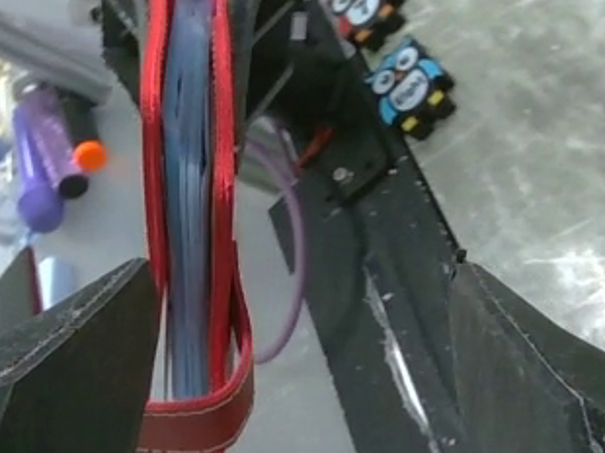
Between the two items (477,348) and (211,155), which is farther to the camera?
(211,155)

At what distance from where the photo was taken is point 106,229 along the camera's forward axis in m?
0.78

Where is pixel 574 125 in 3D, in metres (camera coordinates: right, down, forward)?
(0.163, -0.060, 0.449)

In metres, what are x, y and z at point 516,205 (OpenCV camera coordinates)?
(0.130, -0.013, 0.462)

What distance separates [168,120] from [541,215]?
0.34 meters

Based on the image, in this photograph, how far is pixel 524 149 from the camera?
469 millimetres

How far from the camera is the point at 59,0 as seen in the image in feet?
1.53

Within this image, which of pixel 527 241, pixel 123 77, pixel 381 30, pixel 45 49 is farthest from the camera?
pixel 45 49

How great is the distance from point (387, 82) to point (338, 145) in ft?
0.19

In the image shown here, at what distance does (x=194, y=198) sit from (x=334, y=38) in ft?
1.58

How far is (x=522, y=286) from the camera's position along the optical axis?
0.45m

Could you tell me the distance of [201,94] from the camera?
154mm

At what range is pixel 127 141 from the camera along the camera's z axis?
0.80 meters

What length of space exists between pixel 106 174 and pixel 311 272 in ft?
1.12

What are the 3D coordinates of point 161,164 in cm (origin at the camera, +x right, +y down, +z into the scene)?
(-2.7, -1.2, 14.7)

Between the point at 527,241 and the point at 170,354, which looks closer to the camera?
the point at 170,354

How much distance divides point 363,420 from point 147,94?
37.8 cm

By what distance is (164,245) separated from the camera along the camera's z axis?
0.504 ft

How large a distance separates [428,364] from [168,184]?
1.155 ft

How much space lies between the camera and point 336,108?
0.57 meters

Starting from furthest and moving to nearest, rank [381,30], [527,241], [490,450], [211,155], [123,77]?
[381,30] > [527,241] > [123,77] > [211,155] > [490,450]

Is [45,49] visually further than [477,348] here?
Yes

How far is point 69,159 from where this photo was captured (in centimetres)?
81.5
